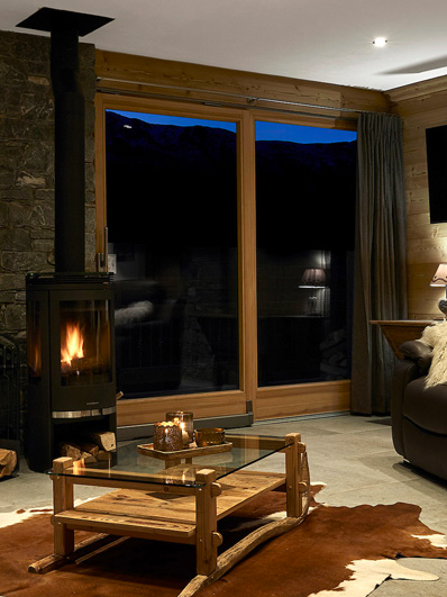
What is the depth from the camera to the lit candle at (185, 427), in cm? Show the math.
Edge pixels: (185, 411), (185, 446)
Physical size parallel to the image plane ≈ 14.1 cm
Size in the image = 446 - 411 = 35 px
Focal length ≈ 810 px
Depth = focal length · physical size / size in the image = 810 · 14.1 / 35 = 326.3 cm
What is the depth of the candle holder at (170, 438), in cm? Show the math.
Edge pixels: (152, 437), (187, 437)
Physical size parallel to the image plane ≈ 13.5 cm
Size in the image = 187 - 152 = 35 px
Depth = focal length · physical size / size in the image = 810 · 13.5 / 35 = 312.4 cm
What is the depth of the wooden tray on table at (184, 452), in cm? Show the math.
Edge pixels: (136, 451), (231, 449)
Physical size parallel to the image plane ≈ 36.9 cm
Size in the image = √((231 - 136)² + (451 - 449)²) = 95 px
Depth = focal length · physical size / size in the image = 810 · 36.9 / 95 = 314.6 cm
